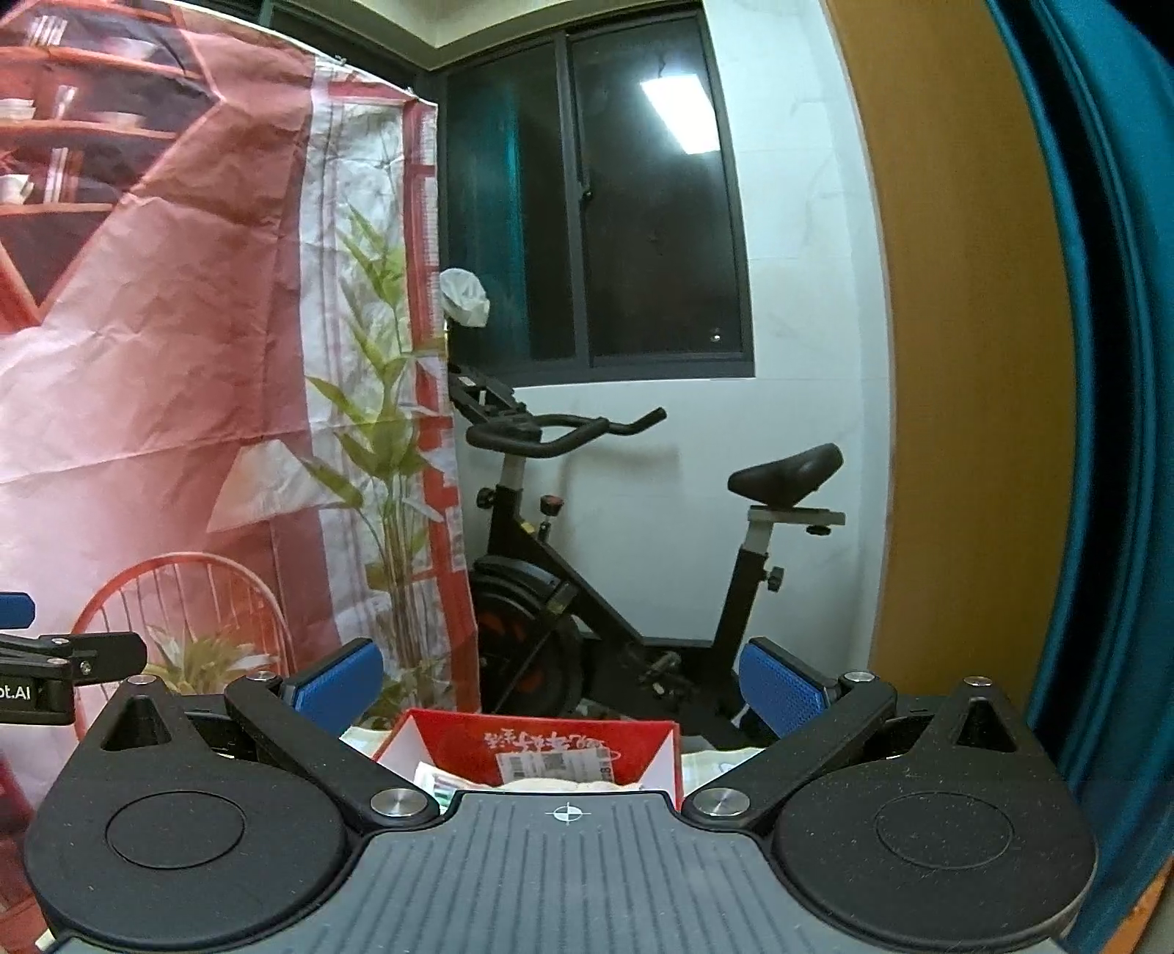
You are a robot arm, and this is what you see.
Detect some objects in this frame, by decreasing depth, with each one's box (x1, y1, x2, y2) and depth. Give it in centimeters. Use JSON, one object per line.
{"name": "white plastic bag", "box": [439, 268, 490, 327], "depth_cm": 158.7}
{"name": "black exercise bike", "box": [449, 364, 845, 749], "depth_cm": 132.6}
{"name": "printed fabric backdrop", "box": [0, 0, 478, 950], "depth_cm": 70.1}
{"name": "red and white box", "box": [372, 709, 683, 808], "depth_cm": 58.2}
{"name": "white plastic bag", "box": [413, 762, 643, 812], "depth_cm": 45.3}

